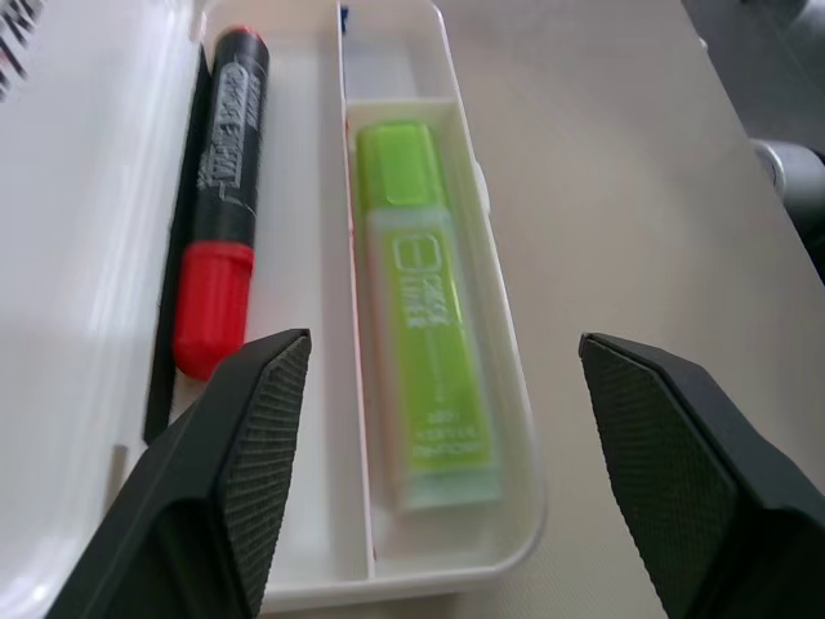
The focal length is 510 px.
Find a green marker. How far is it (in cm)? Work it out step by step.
Pixel: (433, 399)
Edges: (376, 321), (468, 307)
Apparent span = sqrt((468 - 376)^2 + (321 - 307)^2) = 93 px
Real span ≈ 2.2 cm
Depth = focal length * real span / apparent span = 510 * 2.2 / 93 = 12.1 cm
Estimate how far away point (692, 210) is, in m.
0.189
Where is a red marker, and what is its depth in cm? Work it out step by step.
Pixel: (219, 257)
Edges: (197, 200), (256, 207)
Apparent span = sqrt((256 - 197)^2 + (207 - 200)^2) = 59 px
Real span ≈ 1.5 cm
Depth = focal length * real span / apparent span = 510 * 1.5 / 59 = 13.0 cm
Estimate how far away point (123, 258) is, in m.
0.119
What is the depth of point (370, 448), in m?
0.120
